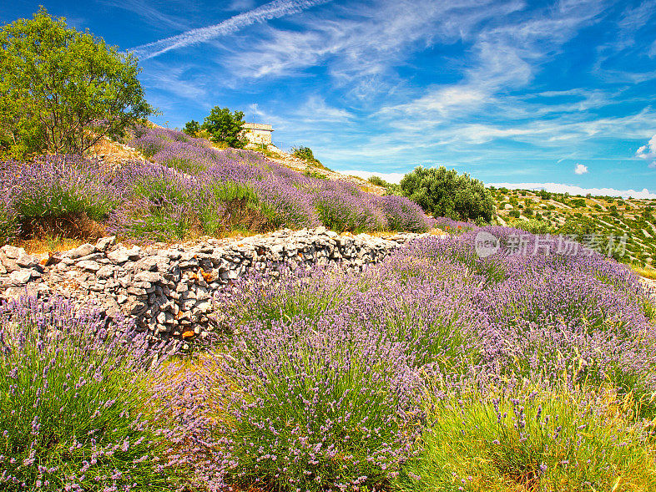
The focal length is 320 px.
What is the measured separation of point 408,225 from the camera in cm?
886

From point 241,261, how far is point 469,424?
9.40 feet

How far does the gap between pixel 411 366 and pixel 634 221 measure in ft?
99.8

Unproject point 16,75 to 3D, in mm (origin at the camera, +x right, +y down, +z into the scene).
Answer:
(-4979, -2721, 5001)

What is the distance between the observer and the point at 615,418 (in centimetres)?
165

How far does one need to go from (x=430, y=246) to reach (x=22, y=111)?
23.3 ft

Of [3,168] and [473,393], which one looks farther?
[3,168]

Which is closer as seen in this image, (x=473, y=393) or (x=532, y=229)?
(x=473, y=393)

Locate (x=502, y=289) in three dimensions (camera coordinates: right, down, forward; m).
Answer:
(2.12, 0.53, 3.86)

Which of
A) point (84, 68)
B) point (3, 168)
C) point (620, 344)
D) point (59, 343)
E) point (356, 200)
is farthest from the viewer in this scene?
point (356, 200)

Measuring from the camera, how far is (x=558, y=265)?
520cm

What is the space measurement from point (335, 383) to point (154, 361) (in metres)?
1.30

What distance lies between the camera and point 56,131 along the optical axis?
20.0 feet

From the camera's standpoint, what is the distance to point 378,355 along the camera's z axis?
2.30m

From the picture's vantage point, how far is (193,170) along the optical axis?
6871mm

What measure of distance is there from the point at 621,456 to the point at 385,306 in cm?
178

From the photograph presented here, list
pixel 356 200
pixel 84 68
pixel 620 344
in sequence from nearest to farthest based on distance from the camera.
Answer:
pixel 620 344
pixel 84 68
pixel 356 200

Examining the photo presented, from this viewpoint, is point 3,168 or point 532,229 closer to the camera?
point 3,168

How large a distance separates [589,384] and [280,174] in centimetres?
832

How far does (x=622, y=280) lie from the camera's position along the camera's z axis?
4853 mm

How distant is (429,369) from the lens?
253cm

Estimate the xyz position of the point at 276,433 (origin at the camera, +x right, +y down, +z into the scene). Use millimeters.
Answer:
(-286, 1038, 1763)

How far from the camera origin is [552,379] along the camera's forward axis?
7.97 ft
